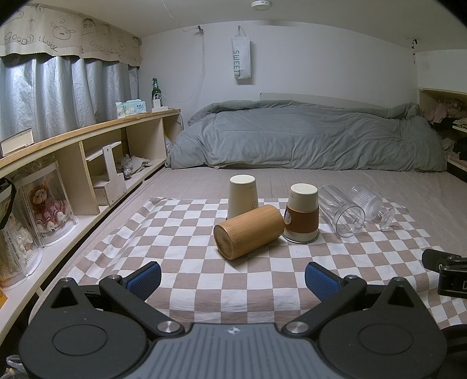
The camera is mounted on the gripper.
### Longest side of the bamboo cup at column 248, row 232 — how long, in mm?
134 mm

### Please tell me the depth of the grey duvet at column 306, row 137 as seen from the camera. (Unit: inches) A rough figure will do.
42 in

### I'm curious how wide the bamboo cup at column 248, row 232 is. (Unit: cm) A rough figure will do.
7 cm

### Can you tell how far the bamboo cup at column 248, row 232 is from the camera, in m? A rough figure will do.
0.37 m

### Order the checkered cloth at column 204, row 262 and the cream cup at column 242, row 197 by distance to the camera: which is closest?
the checkered cloth

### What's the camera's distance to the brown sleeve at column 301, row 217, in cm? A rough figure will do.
40 cm

